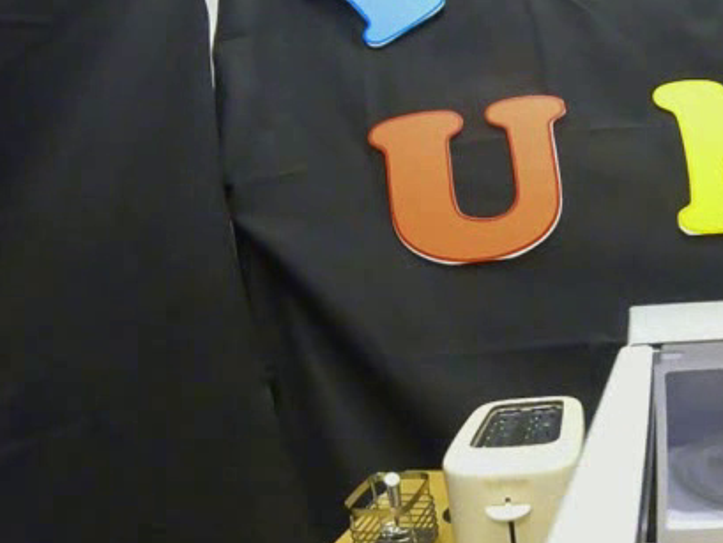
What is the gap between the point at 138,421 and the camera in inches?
30.47

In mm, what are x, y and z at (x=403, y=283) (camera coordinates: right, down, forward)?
(66, 22, 892)

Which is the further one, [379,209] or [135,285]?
[379,209]

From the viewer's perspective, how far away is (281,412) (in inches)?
36.74

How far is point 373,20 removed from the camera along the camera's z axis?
96.3 centimetres

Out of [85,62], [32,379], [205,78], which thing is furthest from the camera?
[205,78]

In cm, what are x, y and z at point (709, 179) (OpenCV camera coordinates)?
(51.9, -19.4, 75.5)

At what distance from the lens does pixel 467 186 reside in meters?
0.878

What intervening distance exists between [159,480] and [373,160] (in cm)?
66.0

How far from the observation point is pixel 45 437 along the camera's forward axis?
0.678 meters

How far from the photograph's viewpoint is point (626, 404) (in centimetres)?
28.0

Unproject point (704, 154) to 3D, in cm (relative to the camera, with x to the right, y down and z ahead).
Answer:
(51.3, -24.1, 76.1)

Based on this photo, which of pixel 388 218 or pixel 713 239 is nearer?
pixel 713 239

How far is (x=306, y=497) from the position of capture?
92.1cm

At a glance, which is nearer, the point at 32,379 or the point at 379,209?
the point at 32,379

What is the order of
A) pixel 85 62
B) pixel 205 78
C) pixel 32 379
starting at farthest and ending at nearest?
pixel 205 78 > pixel 85 62 > pixel 32 379

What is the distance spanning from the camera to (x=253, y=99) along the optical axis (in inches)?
39.83

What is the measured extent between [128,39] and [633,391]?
999 millimetres

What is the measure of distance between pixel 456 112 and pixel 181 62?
0.505 meters

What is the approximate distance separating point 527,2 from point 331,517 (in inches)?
42.91

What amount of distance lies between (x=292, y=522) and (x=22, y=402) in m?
0.517

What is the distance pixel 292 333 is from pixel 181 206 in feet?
1.011

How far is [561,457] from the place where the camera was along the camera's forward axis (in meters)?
0.410
